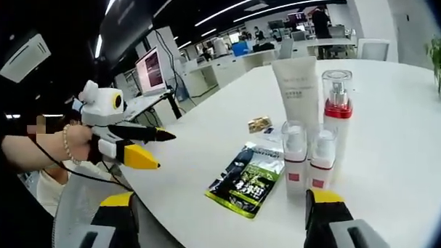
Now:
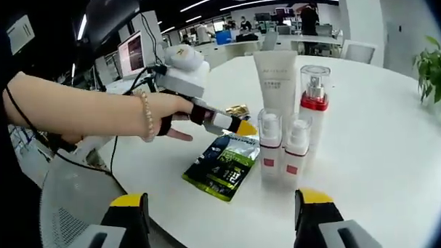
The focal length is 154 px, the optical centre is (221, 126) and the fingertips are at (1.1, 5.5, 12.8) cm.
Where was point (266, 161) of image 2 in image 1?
[291, 175]
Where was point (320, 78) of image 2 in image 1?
[343, 83]
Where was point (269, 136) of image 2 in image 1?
[293, 150]
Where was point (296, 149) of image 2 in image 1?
[322, 162]
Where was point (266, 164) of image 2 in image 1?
[291, 179]
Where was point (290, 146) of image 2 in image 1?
[316, 159]
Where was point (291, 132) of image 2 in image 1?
[316, 143]
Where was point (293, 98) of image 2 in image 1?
[316, 107]
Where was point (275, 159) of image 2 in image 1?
[300, 173]
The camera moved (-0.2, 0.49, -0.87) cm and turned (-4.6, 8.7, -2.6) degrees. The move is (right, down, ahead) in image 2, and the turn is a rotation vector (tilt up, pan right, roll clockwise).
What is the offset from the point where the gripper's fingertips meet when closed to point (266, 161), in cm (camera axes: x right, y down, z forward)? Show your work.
Match in image 1: (291, 175)
Lens distortion: too large to triangulate
Estimated depth ≈ 20.5 cm
Right of the camera ≈ 6.4 cm
Down from the camera ≈ 4.9 cm
Offset = (right, down, depth) - fingertips = (6.4, 4.9, 20.5) - (1.1, 5.5, 12.8) = (5.3, -0.6, 7.7) cm
Would closing now pinch that exact spot? no
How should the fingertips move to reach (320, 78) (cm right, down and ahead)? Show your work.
Match in image 1: (343, 83)
Lens distortion: too large to triangulate
Estimated depth ≈ 15.1 cm
Right of the camera ≈ 12.0 cm
Down from the camera ≈ -5.7 cm
Offset = (right, down, depth) - fingertips = (12.0, -5.7, 15.1) - (1.1, 5.5, 12.8) = (10.9, -11.2, 2.3) cm
Would closing now pinch that exact spot? no
